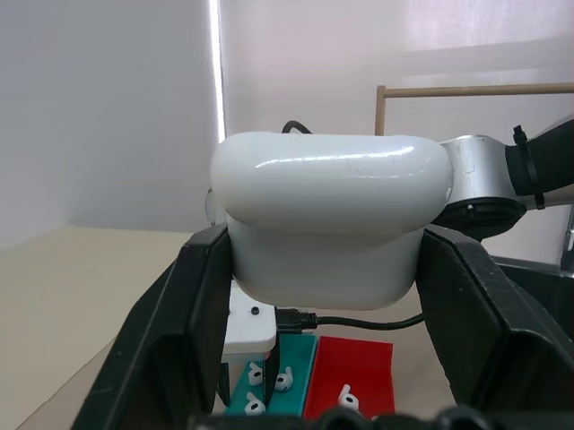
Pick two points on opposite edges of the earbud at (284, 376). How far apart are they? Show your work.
True size ~ 2.3 cm
Opposite edges: (281, 391), (288, 366)
Size in pixels = sqrt((288 - 281)**2 + (391 - 366)**2) = 26 px
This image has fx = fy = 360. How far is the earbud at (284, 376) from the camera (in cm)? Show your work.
Distance from the camera = focal length * true size / size in pixels = 360 * 2.3 / 26 = 31.8 cm
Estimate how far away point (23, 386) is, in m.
0.328
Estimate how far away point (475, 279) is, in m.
0.067
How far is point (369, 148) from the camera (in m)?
0.076
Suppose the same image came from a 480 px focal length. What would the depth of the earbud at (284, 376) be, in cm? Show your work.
Distance from the camera = focal length * true size / size in pixels = 480 * 2.3 / 26 = 42.5 cm
